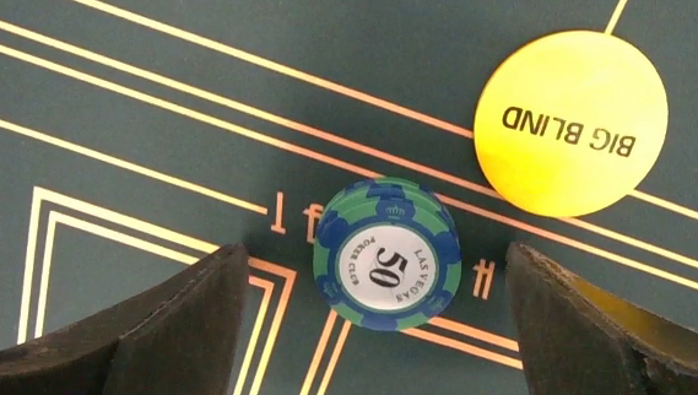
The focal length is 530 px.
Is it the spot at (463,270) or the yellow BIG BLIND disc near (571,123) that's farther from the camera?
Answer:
spot at (463,270)
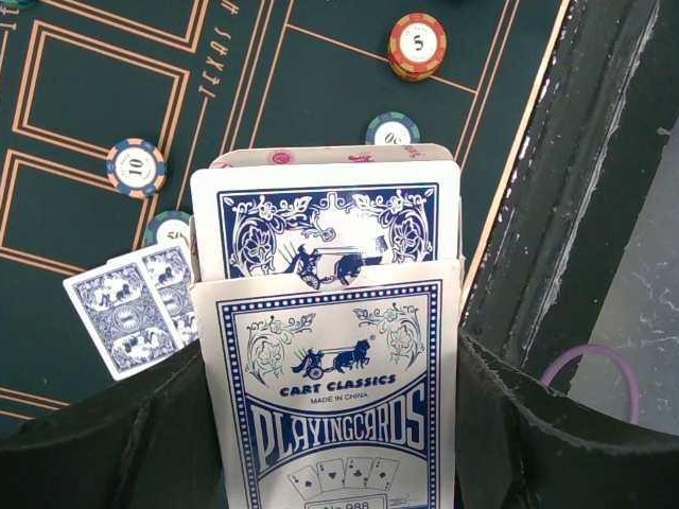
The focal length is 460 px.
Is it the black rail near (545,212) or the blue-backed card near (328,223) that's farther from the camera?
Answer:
black rail
